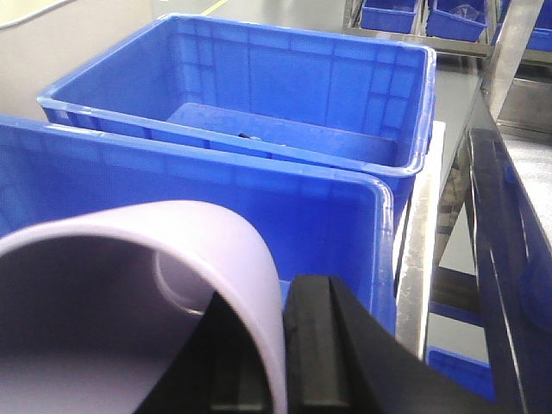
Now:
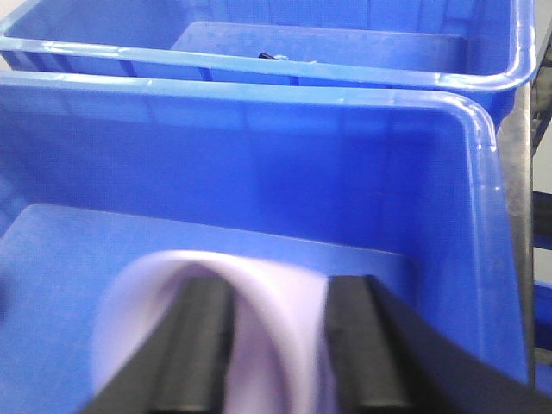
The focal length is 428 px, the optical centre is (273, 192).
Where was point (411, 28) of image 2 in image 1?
[357, 130]
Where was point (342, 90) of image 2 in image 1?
[302, 165]
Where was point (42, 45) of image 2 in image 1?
[83, 109]
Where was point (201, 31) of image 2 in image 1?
[192, 110]
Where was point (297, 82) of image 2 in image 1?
[271, 157]
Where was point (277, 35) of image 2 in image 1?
[254, 121]
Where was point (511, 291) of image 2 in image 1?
[389, 288]
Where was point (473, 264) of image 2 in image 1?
[371, 273]
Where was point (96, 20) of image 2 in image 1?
[115, 93]
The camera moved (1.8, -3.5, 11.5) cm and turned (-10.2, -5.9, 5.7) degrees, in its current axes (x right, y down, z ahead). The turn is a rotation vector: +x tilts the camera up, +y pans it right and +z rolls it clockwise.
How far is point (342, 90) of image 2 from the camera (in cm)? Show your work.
Match in image 1: (302, 165)
Lens distortion: small
Corrected for the turn = (302, 165) rotated by (10.2, 5.9, -5.7) degrees = (341, 81)
Parallax in y = 81 - 90 = -9 px, too small to triangulate
Estimated depth ~ 26.0 cm
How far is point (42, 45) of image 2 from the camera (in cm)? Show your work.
Match in image 1: (83, 109)
Lens distortion: small
Corrected for the turn = (83, 109) rotated by (10.2, 5.9, -5.7) degrees = (115, 49)
Parallax in x = 115 - 42 = 73 px
Pixels from centre = 115 - 273 = -158 px
Depth = (focal length * move right - pixels from centre * move ahead) / parallax = (428 * 1.8 - (-158) * 11.5) / 73 = (770.4 - (-1817)) / 73 = 2587.4 / 73 = 35.4 cm
